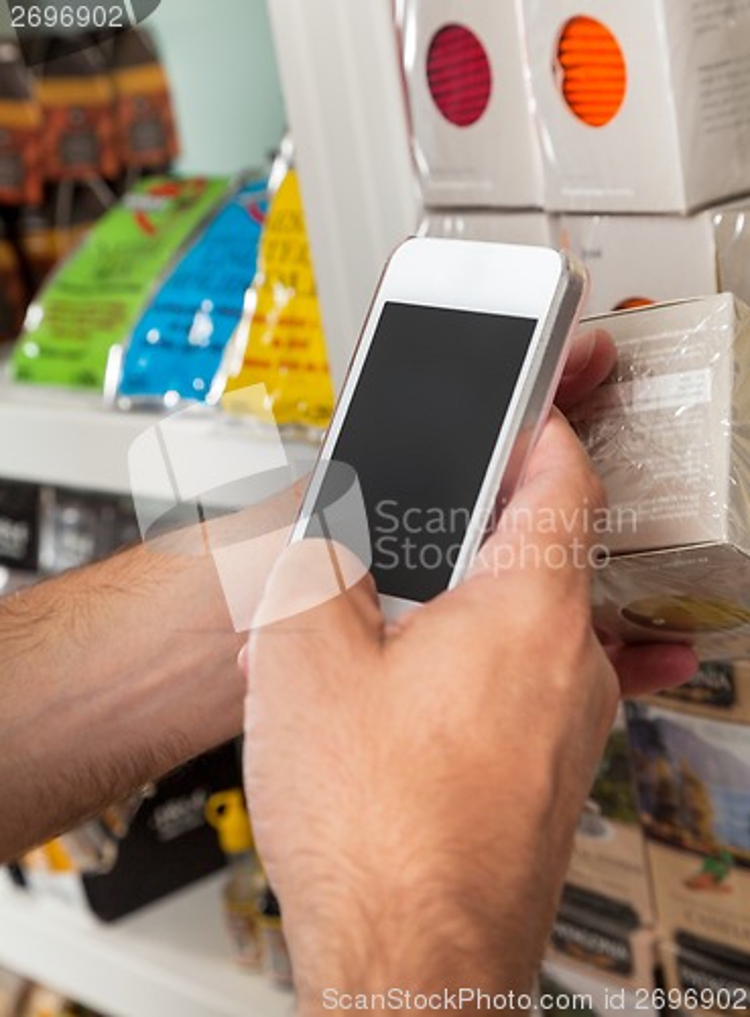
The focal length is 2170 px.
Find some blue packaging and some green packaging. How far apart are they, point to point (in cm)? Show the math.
Blue packaging: pixel (198, 308), depth ≈ 95.8 cm
Green packaging: pixel (110, 281), depth ≈ 101.7 cm
Difference in the image plane ≈ 4.9 cm
Depth difference = 101.7 − 95.8 = 5.9 cm
Distance = √(difference in the image plane² + depth difference²) = √(4.9² + 5.9²) = 7.7 cm
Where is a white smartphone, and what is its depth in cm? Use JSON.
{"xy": [444, 405], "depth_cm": 68.2}
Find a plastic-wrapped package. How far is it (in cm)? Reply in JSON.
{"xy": [281, 324], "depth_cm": 89.9}
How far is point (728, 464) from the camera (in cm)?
66.2
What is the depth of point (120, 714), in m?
0.799
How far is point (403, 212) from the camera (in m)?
0.789
